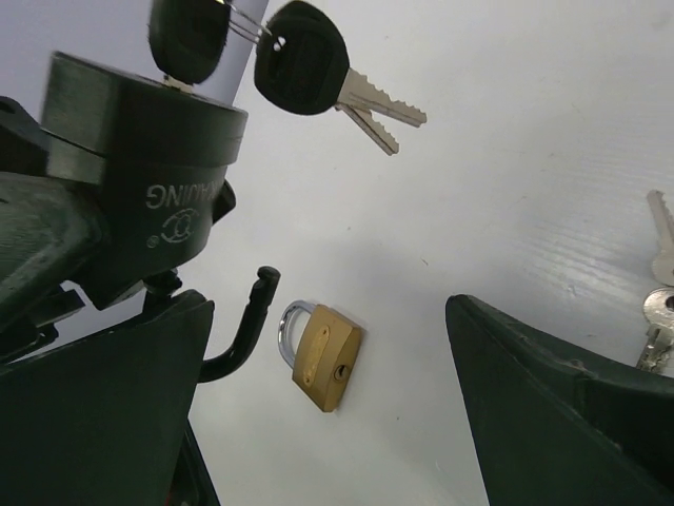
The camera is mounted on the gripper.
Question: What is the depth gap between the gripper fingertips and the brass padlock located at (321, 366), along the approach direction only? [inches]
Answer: 1.9

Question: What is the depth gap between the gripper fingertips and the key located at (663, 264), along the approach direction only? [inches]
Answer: 0.9

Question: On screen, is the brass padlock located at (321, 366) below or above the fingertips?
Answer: below

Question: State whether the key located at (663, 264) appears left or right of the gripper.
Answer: right

